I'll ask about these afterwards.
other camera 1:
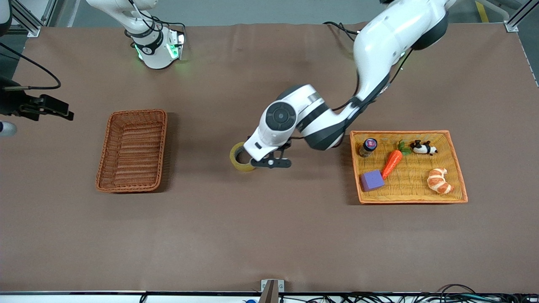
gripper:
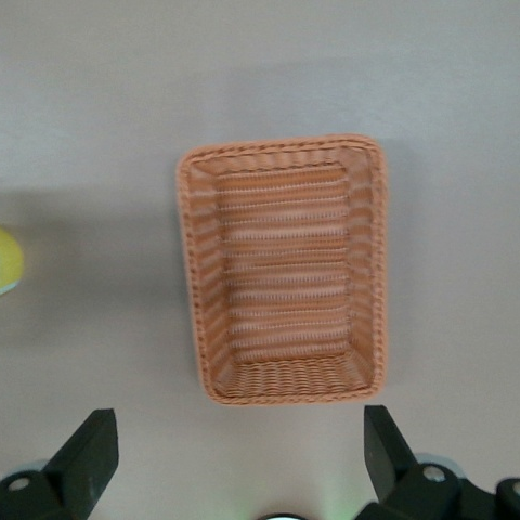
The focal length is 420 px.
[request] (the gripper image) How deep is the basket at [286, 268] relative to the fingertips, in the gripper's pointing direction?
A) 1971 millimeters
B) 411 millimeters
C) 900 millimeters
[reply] B
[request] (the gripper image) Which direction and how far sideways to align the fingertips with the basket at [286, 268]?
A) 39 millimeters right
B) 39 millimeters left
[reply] A
